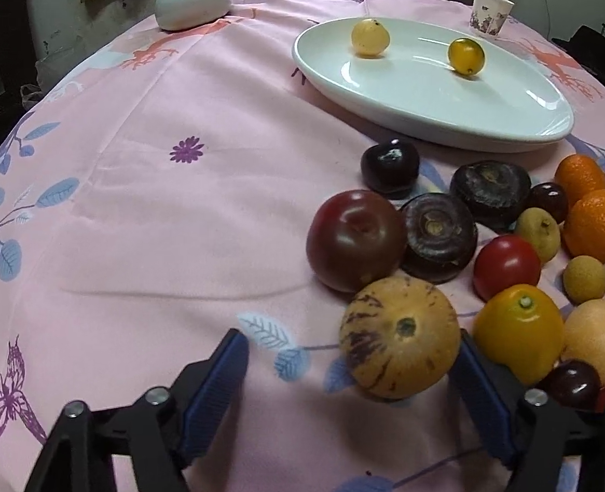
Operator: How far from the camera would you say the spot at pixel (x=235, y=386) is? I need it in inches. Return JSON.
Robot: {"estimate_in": 4.1}
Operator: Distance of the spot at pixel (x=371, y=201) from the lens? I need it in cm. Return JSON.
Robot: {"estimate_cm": 11.9}
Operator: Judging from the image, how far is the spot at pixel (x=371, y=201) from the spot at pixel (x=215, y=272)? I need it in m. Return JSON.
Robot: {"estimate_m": 0.076}
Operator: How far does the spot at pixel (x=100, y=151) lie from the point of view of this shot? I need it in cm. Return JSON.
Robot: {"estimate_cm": 21.0}
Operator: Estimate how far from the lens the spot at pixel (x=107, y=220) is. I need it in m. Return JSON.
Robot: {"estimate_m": 0.167}
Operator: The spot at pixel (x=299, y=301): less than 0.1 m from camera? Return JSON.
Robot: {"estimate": false}
